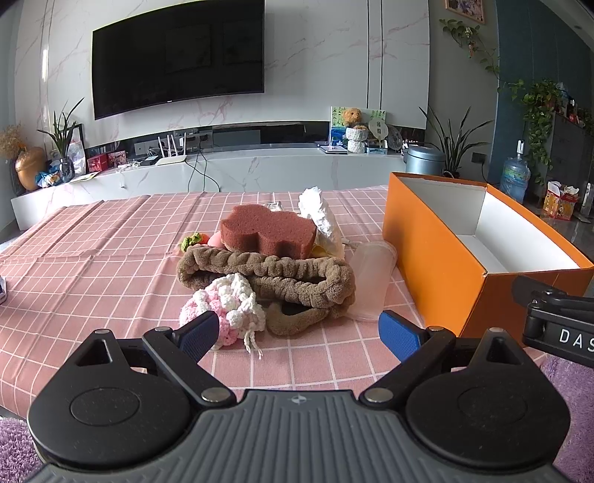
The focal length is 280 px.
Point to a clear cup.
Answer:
[371, 279]

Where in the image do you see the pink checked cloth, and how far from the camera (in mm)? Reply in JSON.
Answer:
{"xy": [92, 268], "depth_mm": 401}

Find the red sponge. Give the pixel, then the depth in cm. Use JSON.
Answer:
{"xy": [268, 232], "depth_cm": 34.0}

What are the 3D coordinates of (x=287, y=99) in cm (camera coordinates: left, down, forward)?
(7.2, -95.6, 159.1)

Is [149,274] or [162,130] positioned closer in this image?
[149,274]

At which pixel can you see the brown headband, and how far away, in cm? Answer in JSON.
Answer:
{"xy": [274, 275], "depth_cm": 31.7}

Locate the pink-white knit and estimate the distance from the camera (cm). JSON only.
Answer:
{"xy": [226, 308], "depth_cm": 28.0}

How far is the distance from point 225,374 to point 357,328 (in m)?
0.15

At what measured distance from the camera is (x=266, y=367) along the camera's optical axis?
0.26 m

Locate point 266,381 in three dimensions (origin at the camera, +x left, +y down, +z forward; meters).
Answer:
(0.031, 0.127, 0.248)

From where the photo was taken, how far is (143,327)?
0.30 metres

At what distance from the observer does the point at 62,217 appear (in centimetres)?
61.0

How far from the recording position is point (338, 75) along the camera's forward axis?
1.54 m

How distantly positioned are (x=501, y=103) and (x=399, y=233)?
2.40 metres

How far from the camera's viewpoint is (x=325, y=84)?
156.4 cm

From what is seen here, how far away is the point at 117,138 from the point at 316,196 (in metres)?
1.89

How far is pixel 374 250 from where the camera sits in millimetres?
405

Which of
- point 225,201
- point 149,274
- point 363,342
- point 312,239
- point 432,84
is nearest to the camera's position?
point 363,342

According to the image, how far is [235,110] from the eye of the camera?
158.9 centimetres

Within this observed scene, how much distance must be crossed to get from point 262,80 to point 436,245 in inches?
61.54

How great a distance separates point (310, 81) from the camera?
1.55 meters

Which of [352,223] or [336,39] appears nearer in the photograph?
[352,223]
